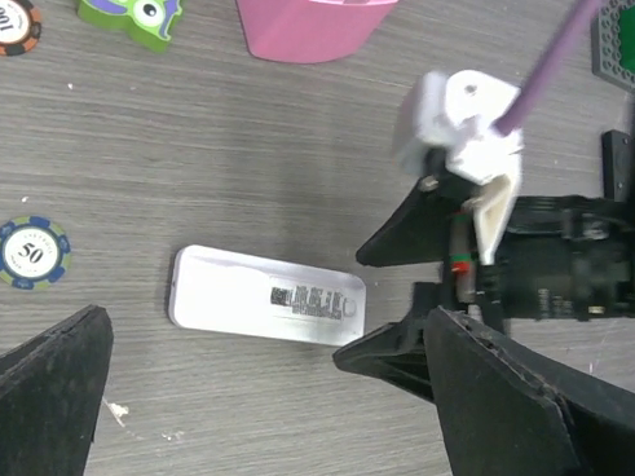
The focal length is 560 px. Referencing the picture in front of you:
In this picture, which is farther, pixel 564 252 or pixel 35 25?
pixel 35 25

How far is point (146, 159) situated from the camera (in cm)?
33.6

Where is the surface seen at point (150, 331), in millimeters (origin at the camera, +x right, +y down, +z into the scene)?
(-98, 55, 321)

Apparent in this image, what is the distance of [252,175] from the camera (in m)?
0.372

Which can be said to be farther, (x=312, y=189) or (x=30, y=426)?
(x=312, y=189)

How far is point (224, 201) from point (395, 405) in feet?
0.624

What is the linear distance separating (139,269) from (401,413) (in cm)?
21.4

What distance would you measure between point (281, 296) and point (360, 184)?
11.9 cm

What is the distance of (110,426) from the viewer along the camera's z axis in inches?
11.85

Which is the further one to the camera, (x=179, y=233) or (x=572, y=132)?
(x=572, y=132)

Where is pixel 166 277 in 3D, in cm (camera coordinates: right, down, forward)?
(-9.1, 2.4, 33.1)

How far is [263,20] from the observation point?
0.365 metres

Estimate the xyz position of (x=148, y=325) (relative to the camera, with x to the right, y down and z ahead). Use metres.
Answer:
(-0.099, 0.051, 0.321)

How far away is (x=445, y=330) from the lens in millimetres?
136

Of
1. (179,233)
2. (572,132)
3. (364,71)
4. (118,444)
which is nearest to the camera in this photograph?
(118,444)

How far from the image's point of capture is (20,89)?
304mm

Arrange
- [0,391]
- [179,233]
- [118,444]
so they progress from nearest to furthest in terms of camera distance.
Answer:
1. [0,391]
2. [118,444]
3. [179,233]

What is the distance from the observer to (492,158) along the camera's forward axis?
0.218 m

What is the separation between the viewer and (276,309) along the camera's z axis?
34.0 cm

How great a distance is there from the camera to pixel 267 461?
0.346 m

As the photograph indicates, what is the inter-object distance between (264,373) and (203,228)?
3.93 inches

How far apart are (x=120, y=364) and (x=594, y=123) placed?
516mm

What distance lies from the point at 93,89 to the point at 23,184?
0.071m
